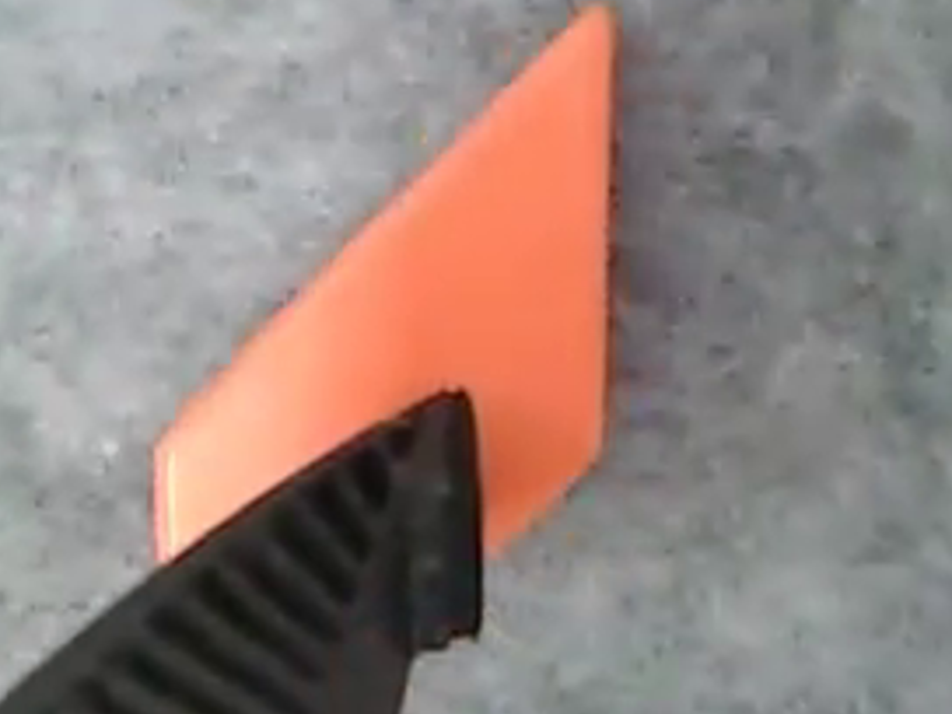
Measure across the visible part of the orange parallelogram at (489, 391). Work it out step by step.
Physical size ≈ 2.6 cm
Opposite edges: (343, 245), (575, 477)
Size in pixels = √((575 − 343)² + (477 − 245)²) = 328 px
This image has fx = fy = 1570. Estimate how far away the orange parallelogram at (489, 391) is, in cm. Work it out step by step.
Distance from the camera = focal length × physical size ÷ size in pixels = 1570 × 2.6 ÷ 328 = 12.4 cm
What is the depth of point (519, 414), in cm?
12.4
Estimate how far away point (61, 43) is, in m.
0.127
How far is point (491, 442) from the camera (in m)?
0.125
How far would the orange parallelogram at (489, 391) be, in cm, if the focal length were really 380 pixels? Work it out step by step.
Distance from the camera = focal length × physical size ÷ size in pixels = 380 × 2.6 ÷ 328 = 3.0 cm
